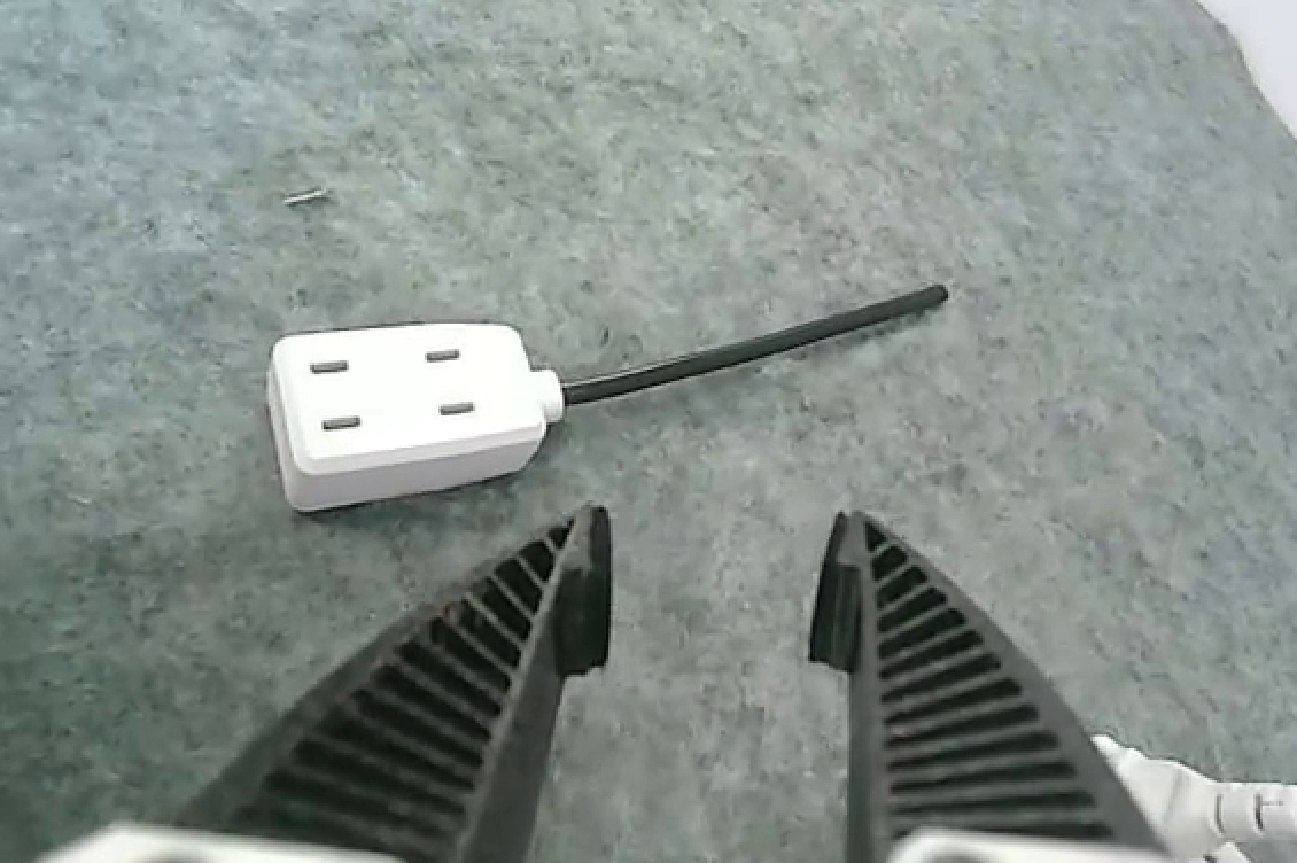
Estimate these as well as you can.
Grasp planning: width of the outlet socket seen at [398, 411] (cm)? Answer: 3.3 centimeters
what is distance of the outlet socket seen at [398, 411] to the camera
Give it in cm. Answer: 19.9 centimeters
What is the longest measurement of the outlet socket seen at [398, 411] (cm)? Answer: 5.8 centimeters
